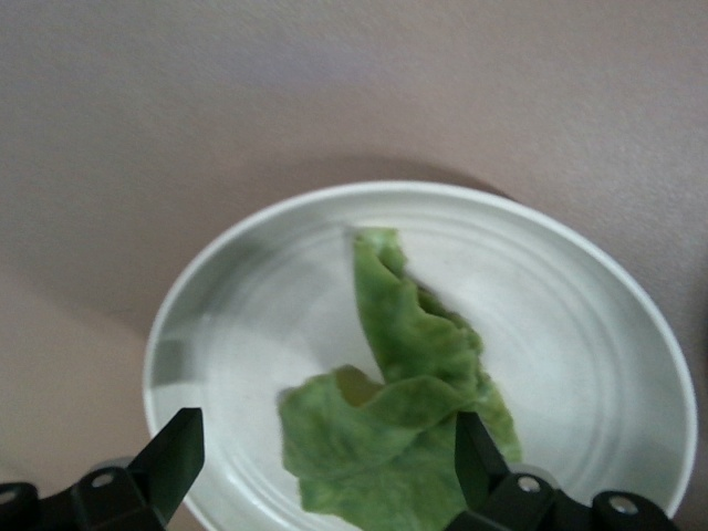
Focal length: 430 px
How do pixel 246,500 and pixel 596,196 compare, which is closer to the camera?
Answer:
Pixel 596,196
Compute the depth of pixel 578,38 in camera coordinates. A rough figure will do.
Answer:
129 mm
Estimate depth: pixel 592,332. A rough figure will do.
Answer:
149 mm
